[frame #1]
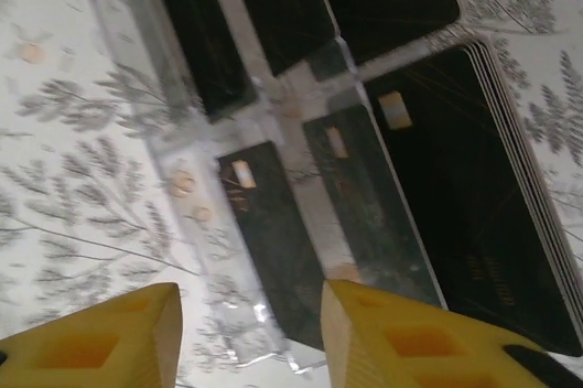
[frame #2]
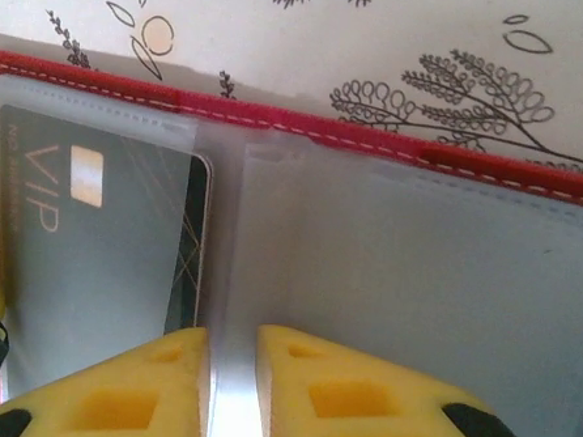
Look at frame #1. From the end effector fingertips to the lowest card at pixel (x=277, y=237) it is 2.9 in.
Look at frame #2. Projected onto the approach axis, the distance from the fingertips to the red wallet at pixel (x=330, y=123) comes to 0.3 in.
